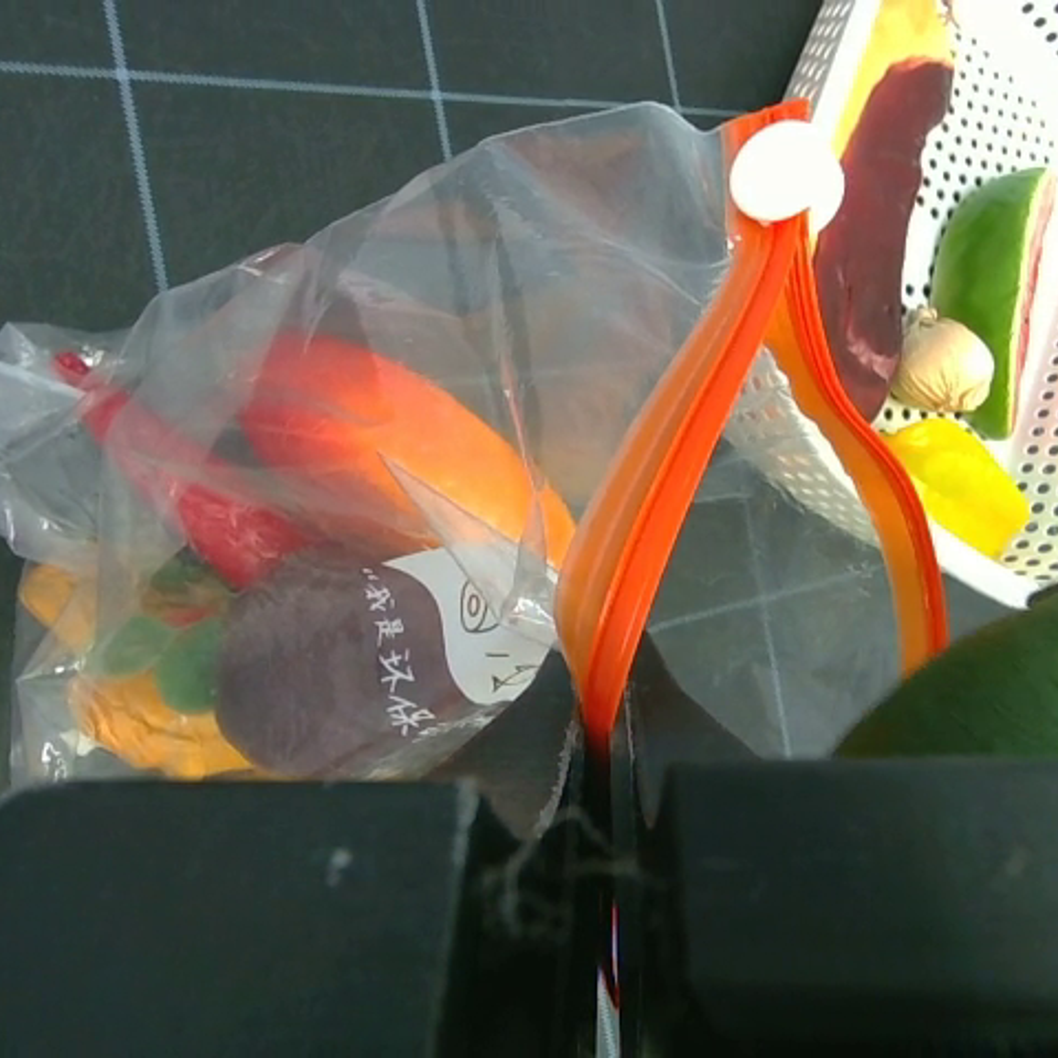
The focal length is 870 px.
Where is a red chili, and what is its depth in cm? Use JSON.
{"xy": [239, 538], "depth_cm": 25.6}
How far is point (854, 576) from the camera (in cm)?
40.8
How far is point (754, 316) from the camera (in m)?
0.120
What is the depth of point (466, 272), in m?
0.320
